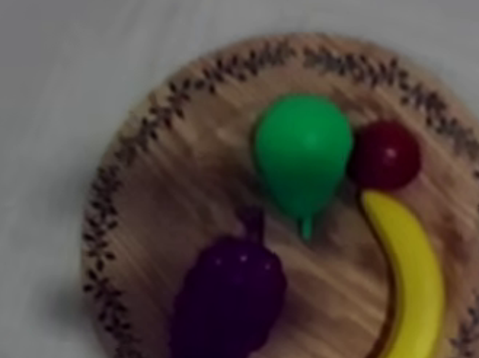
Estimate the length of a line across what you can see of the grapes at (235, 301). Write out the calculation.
Real size: about 6.3 cm
Opposite edges: (185, 276), (276, 322)
Size in the image = sqrt((276 - 185)^2 + (322 - 276)^2) = 102 px
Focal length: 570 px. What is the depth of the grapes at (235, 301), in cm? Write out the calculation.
Depth = focal length * real size / size in the image = 570 * 6.3 / 102 = 35.2 cm
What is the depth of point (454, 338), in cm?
35.2
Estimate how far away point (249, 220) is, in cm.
35.4
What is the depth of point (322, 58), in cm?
37.7
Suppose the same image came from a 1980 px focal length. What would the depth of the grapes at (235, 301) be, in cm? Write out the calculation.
Depth = focal length * real size / size in the image = 1980 * 6.3 / 102 = 122.3 cm
